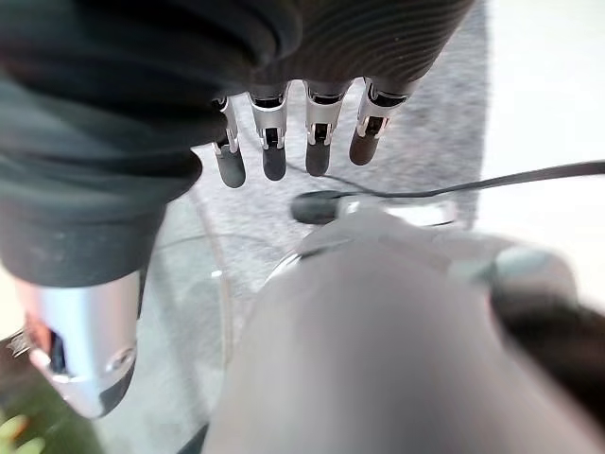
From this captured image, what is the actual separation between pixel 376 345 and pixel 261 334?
4.7cm

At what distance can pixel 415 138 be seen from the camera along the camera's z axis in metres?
0.573

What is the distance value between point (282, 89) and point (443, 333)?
11.1 cm

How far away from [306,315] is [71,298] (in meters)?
0.084

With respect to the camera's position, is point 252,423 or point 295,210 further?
point 295,210

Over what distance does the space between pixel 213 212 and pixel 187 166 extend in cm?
59.1

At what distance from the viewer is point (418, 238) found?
188 mm

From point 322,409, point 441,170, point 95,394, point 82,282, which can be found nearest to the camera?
point 82,282

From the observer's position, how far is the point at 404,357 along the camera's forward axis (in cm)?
10.0

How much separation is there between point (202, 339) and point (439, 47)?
0.705 metres

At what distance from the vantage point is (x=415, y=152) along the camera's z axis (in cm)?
57.7

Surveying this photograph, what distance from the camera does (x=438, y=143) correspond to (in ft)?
1.874

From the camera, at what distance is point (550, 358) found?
0.095 meters

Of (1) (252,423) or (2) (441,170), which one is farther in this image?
(2) (441,170)

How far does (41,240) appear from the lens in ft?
0.180

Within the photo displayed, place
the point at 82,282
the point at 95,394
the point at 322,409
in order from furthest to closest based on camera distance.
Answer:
1. the point at 322,409
2. the point at 95,394
3. the point at 82,282

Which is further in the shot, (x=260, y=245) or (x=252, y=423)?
(x=260, y=245)

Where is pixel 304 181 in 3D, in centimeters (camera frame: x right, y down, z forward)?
(3.3, -12.4, 61.0)

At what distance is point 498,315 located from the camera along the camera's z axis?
0.114 metres

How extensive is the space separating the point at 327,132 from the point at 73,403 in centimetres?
14.7

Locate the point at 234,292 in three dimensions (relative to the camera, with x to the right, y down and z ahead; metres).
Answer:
(-0.118, 0.113, 0.656)

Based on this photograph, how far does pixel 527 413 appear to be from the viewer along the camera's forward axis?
8.2cm

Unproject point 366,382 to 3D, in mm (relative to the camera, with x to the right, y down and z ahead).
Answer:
(35, 63, 133)
